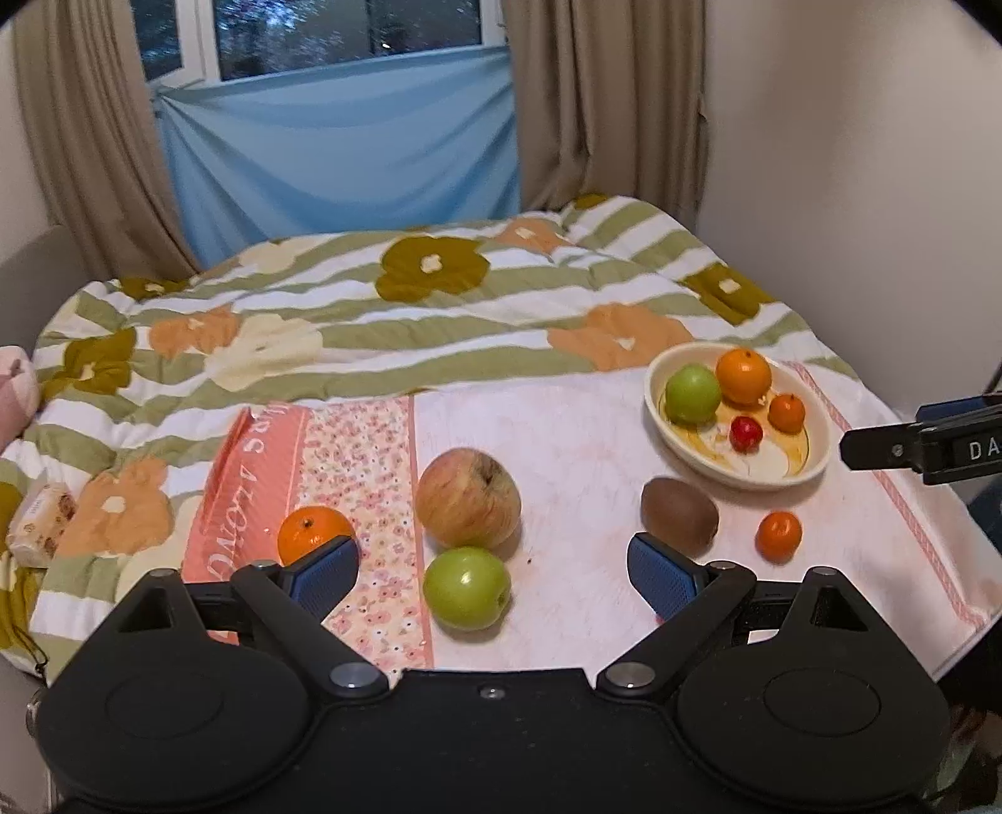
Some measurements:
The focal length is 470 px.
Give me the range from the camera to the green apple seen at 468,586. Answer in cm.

26.9 cm

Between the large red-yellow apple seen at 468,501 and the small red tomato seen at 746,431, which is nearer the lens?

the large red-yellow apple

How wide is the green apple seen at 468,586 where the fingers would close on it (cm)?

5.4 cm

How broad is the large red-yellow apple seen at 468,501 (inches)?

2.8 in

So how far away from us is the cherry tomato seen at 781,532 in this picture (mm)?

300 mm

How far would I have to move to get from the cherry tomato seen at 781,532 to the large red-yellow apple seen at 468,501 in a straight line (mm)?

236 mm

